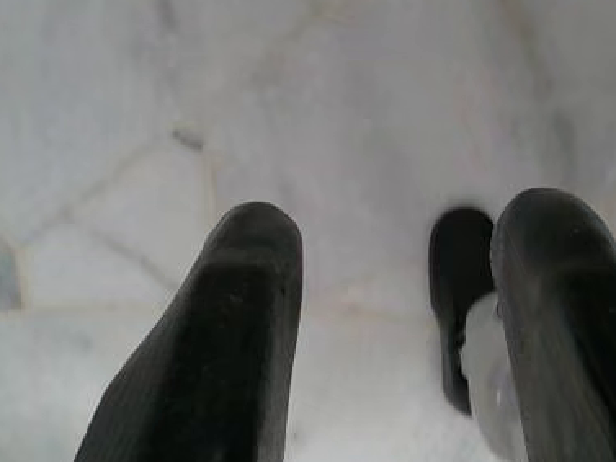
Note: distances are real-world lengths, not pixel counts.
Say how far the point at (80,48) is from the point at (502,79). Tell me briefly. Just about 41.7 cm.
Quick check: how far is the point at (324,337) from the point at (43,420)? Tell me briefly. They're about 29.0 cm apart.
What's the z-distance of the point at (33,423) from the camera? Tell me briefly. About 68.7 cm.
